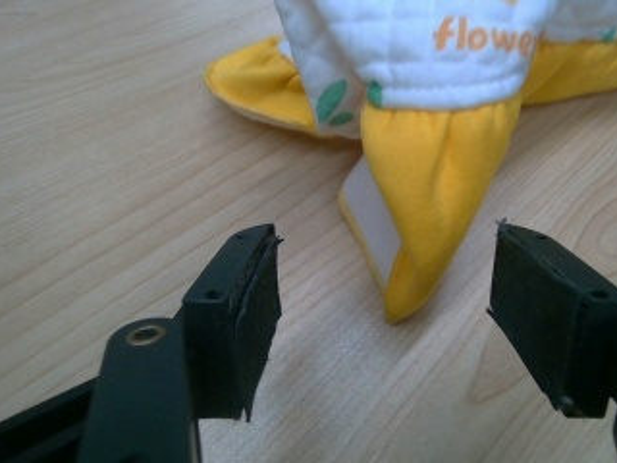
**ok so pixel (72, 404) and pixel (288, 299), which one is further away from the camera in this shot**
Pixel (288, 299)

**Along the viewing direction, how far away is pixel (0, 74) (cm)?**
21.5 cm

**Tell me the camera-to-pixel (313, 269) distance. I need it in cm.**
15.0 cm

